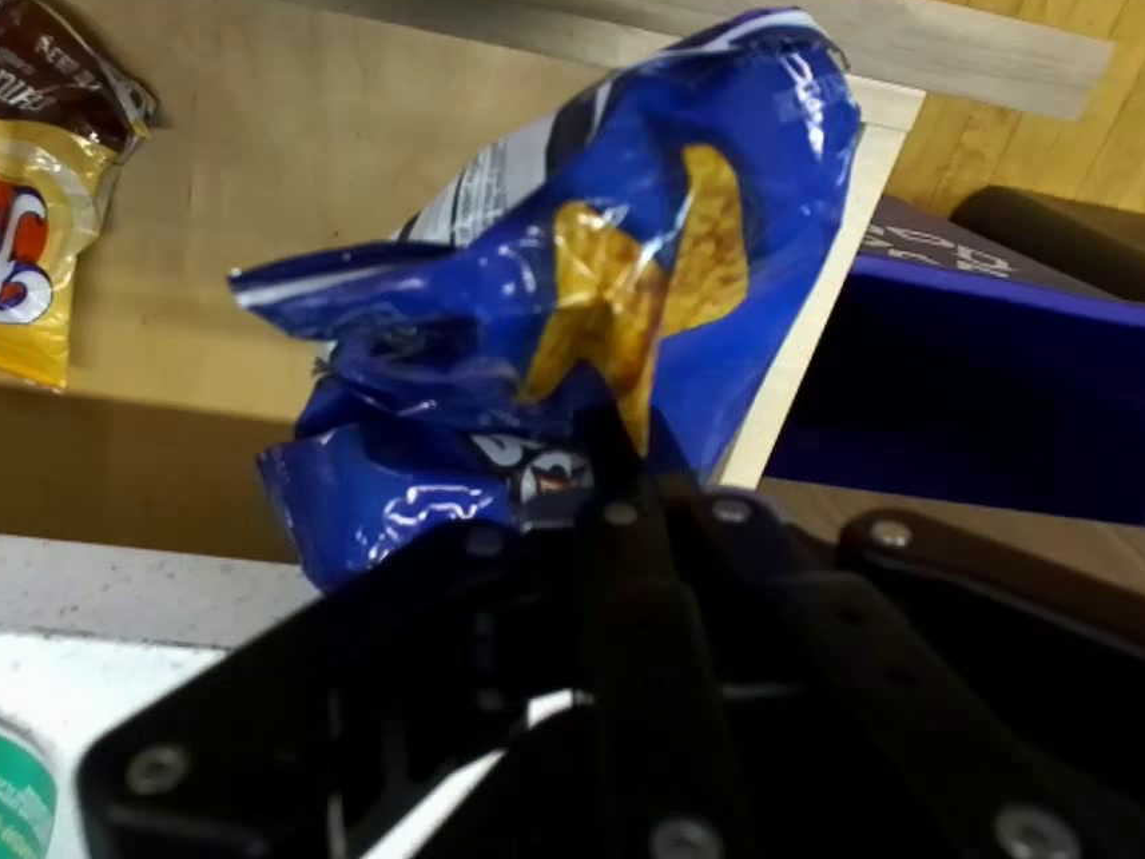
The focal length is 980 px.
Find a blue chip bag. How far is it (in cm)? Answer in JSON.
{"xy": [597, 275], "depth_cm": 13.4}
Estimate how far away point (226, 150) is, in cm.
32.8
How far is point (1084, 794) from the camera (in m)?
0.07
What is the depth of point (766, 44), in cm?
14.0
